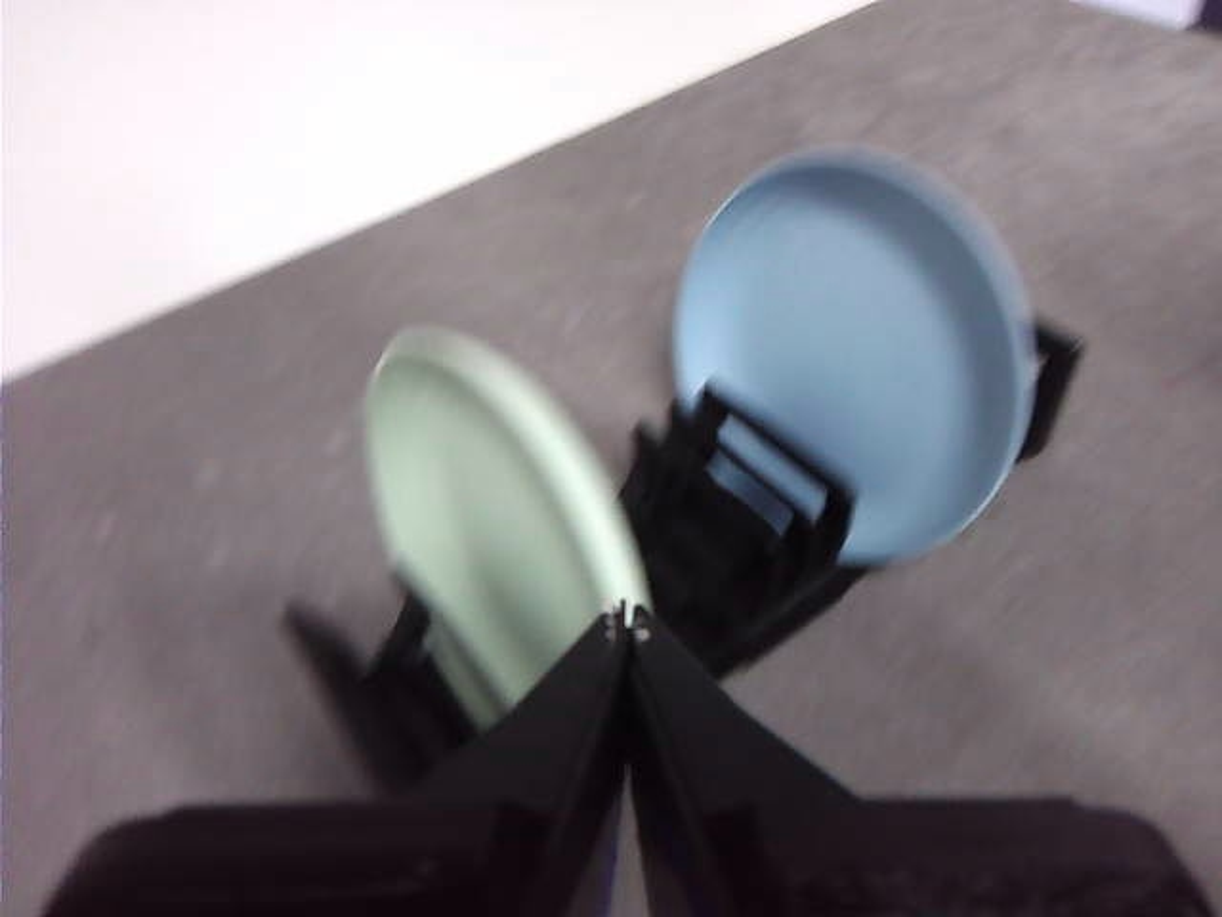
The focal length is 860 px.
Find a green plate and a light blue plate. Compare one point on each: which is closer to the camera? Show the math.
Green plate: pixel (503, 524), depth ≈ 38.0 cm
Light blue plate: pixel (854, 304), depth ≈ 43.9 cm
Depths: 38.0 < 43.9
Answer: green plate
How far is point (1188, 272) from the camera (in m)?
0.587
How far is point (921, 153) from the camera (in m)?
0.714
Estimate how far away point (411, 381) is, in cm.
36.8
